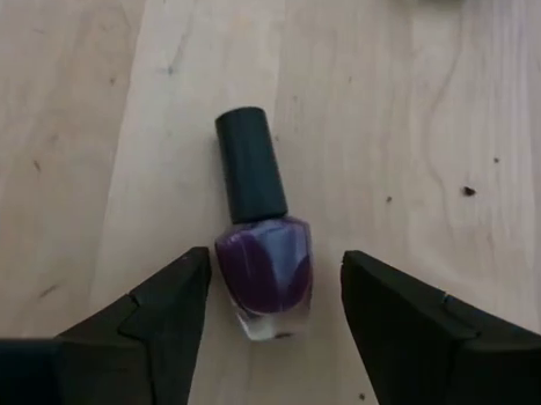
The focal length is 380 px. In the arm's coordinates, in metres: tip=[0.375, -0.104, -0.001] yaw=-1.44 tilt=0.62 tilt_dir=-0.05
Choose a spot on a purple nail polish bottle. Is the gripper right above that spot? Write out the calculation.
Purple nail polish bottle: pixel (263, 264)
Going straight down, the gripper lands at: (270, 262)
Offset right in the picture ≈ -0.006 m
Offset up in the picture ≈ -0.002 m
Picture right, in the arm's axes = (cos(yaw), sin(yaw)) = (cos(-1.44), sin(-1.44)) = (0.130, -0.991)
Picture up, in the arm's axes = (-sin(yaw), cos(yaw)) = (0.991, 0.130)
Move = offset right × picture right + offset up × picture up = -0.006 × (0.130, -0.991) + (-0.002) × (0.991, 0.130) = (-0.003, 0.006) m
Target = tip + move = (0.375, -0.104) + (-0.003, 0.006) = (0.372, -0.098) m
Distance to move = √((-0.003)² + 0.006²) = 0.007 m
Lined up (within 0.02 m)? 0.007 < 0.02, so yes
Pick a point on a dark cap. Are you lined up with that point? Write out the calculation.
Dark cap: pixel (249, 162)
Going straight down, the gripper lands at: (270, 262)
Offset right in the picture ≈ -0.009 m
Offset up in the picture ≈ 0.025 m
Picture right, in the arm's axes = (cos(yaw), sin(yaw)) = (cos(-1.44), sin(-1.44)) = (0.130, -0.991)
Picture up, in the arm's axes = (-sin(yaw), cos(yaw)) = (0.991, 0.130)
Move = offset right × picture right + offset up × picture up = -0.009 × (0.130, -0.991) + 0.025 × (0.991, 0.130) = (0.024, 0.012) m
Target = tip + move = (0.375, -0.104) + (0.024, 0.012) = (0.399, -0.092) m
Distance to move = √(0.024² + 0.012²) = 0.027 m
Lined up (within 0.02 m)? 0.027 ≥ 0.02, so no
